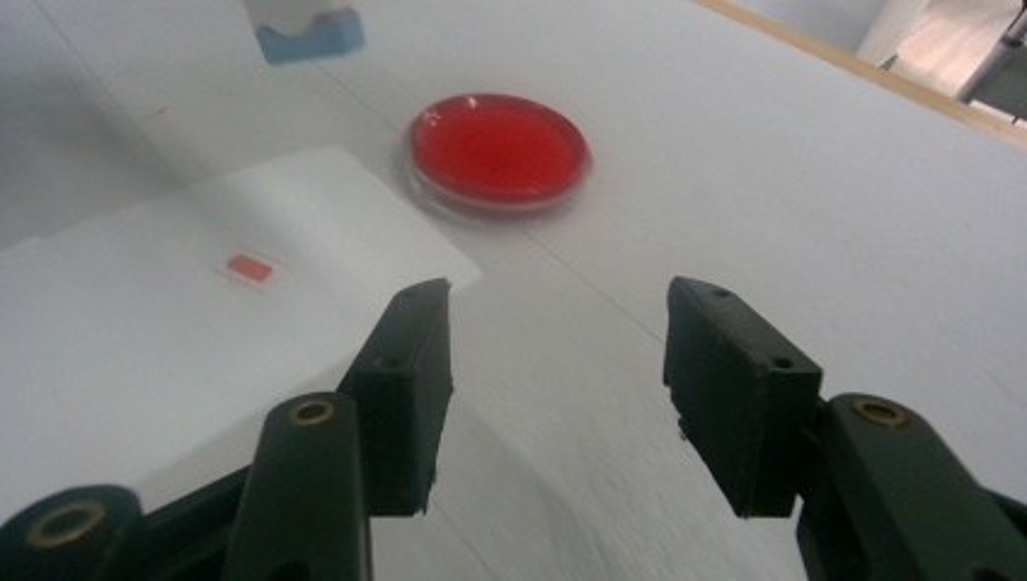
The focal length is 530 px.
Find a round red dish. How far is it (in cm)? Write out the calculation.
Location: (500, 148)
Edge pixels: (412, 151), (587, 151)
Span in the image = 587 - 412 = 175 px
True span ≈ 7.2 cm
Distance from the camera = focal length * true span / span in the image = 530 * 7.2 / 175 = 21.8 cm
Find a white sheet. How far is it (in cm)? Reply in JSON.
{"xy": [156, 337], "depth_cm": 15.5}
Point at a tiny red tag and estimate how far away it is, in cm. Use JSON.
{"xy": [250, 267], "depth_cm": 17.7}
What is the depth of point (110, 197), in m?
0.191
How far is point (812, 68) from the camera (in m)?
0.351
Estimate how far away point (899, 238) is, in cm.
23.5
